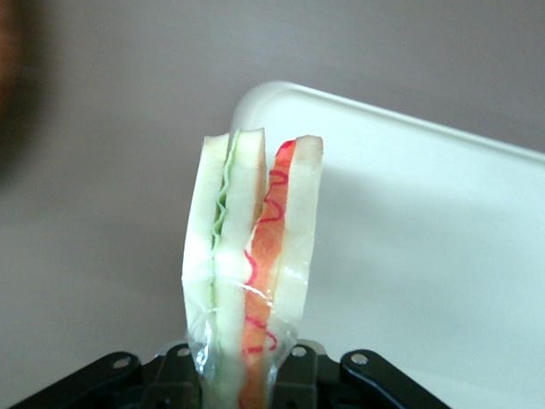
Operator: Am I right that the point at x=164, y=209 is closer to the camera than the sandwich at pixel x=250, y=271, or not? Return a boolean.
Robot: false
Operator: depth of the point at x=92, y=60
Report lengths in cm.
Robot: approx. 26.8 cm
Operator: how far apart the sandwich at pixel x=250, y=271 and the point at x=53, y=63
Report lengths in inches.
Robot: approx. 10.3 in
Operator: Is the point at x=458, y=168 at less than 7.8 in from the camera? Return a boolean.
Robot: false
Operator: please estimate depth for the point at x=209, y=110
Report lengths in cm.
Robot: approx. 26.8 cm
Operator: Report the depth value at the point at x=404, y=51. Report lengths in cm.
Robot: approx. 24.2 cm
